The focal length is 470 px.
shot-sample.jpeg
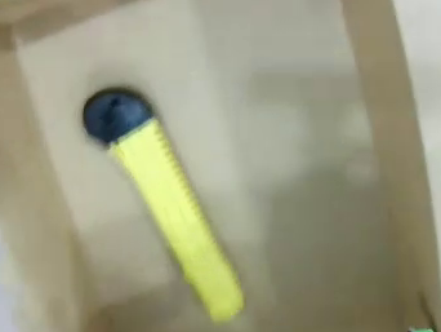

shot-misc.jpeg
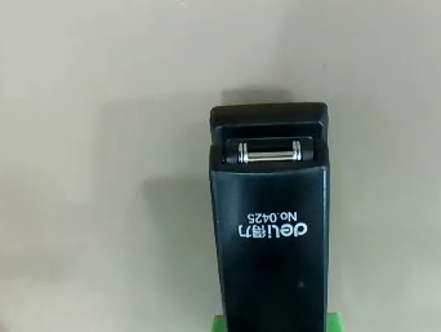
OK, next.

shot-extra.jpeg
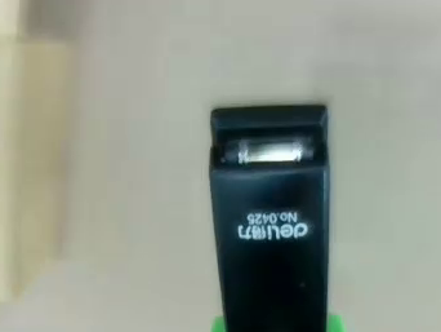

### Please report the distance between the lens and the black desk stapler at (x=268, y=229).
About 10.9 centimeters

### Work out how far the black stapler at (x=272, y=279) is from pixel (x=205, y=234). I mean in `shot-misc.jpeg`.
About 6.0 centimeters

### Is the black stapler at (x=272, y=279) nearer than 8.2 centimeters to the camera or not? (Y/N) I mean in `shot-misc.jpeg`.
N

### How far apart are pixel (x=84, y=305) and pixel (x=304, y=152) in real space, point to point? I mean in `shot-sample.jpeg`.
About 15.1 centimeters

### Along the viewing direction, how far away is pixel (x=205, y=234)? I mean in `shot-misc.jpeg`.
About 17.0 centimeters

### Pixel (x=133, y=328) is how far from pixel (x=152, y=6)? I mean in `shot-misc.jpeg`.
About 14.4 centimeters

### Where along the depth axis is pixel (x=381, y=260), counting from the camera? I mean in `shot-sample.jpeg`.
About 25.3 centimeters

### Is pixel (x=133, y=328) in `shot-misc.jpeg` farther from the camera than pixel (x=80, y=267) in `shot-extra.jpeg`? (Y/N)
N

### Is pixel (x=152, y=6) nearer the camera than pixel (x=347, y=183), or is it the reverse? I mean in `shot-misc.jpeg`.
Pixel (x=152, y=6)

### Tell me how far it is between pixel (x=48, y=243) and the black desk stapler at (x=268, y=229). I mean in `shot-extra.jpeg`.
About 29.4 centimeters

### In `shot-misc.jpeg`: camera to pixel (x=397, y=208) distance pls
About 15.5 centimeters

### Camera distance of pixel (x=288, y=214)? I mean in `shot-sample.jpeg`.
About 25.3 centimeters

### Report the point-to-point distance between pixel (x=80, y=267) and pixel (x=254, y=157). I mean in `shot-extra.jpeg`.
About 31.2 centimeters

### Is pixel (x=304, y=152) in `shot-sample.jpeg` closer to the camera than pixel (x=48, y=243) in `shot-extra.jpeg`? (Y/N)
Y

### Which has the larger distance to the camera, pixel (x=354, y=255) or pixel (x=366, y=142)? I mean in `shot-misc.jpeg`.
Pixel (x=354, y=255)

